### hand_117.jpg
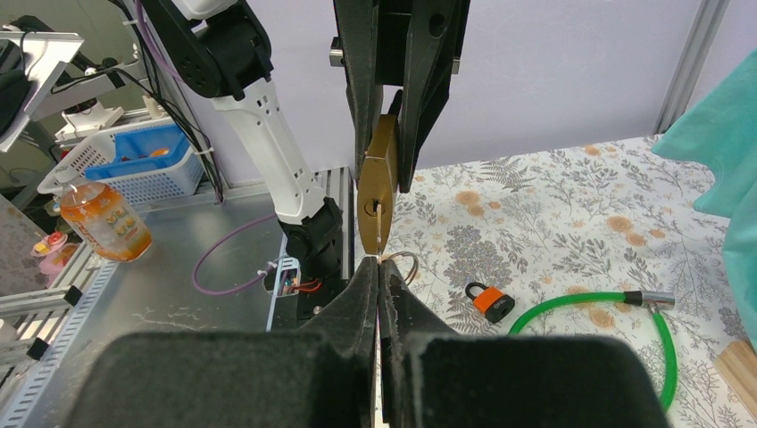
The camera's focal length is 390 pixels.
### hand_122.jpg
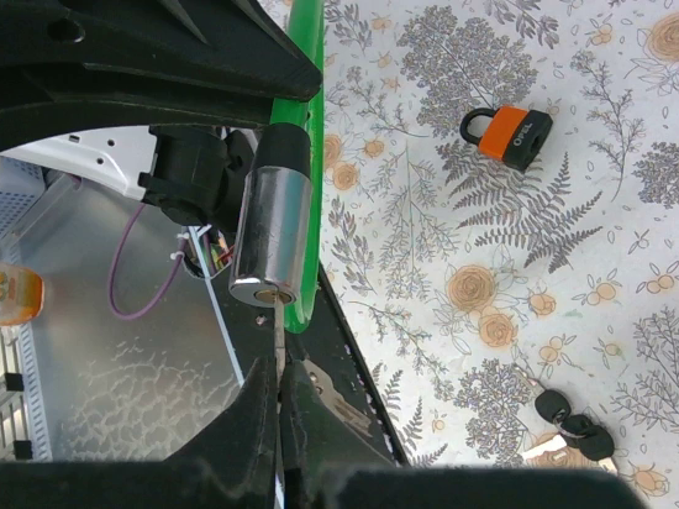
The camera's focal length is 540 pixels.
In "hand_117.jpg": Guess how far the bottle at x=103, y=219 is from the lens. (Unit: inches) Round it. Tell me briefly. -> 27 inches from the camera.
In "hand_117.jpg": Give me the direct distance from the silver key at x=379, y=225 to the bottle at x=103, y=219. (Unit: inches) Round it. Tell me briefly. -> 28 inches
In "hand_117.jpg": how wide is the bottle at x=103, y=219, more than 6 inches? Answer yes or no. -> no
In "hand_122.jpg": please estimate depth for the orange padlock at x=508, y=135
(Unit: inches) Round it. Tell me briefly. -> Close to 17 inches.
